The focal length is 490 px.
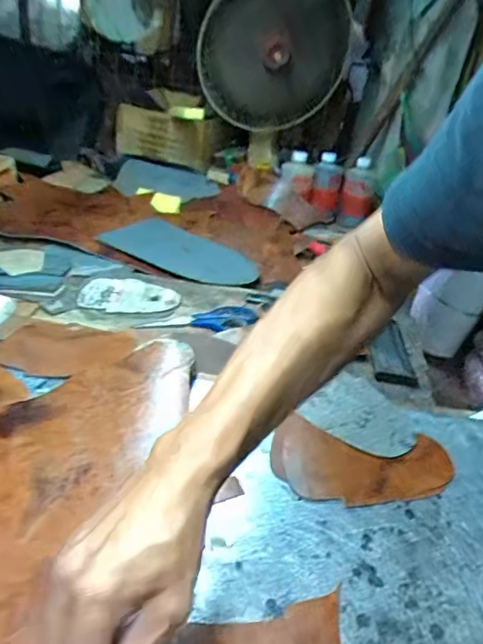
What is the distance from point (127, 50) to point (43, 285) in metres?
0.92

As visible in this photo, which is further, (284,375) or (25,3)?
(25,3)

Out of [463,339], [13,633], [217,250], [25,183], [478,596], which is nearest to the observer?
[13,633]

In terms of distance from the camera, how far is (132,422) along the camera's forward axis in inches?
19.58

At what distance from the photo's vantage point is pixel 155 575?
0.845 ft

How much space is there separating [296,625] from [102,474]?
0.688ft

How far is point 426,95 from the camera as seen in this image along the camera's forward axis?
107.9cm

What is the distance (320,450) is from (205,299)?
1.207 ft

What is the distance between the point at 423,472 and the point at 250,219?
686mm

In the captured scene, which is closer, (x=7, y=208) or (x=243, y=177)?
(x=7, y=208)

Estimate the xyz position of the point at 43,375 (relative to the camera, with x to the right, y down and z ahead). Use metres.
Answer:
(-0.231, 0.063, 0.568)

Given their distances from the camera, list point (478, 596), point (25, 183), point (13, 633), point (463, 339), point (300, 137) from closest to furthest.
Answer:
1. point (13, 633)
2. point (478, 596)
3. point (25, 183)
4. point (300, 137)
5. point (463, 339)

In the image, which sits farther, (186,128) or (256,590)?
(186,128)

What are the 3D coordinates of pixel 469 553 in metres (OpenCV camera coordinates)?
(0.188, 0.190, 0.401)

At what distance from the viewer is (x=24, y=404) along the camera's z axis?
51.4 cm

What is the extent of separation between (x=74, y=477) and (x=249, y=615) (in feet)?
0.65

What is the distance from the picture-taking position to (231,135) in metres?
1.30

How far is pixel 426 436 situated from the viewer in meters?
0.50

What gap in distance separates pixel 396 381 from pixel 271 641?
1.200ft

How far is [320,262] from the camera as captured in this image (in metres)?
0.39

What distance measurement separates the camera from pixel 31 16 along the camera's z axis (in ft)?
3.86

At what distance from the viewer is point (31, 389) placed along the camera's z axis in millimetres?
549

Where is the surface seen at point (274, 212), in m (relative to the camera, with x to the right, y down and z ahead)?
(0.072, -0.240, 1.071)
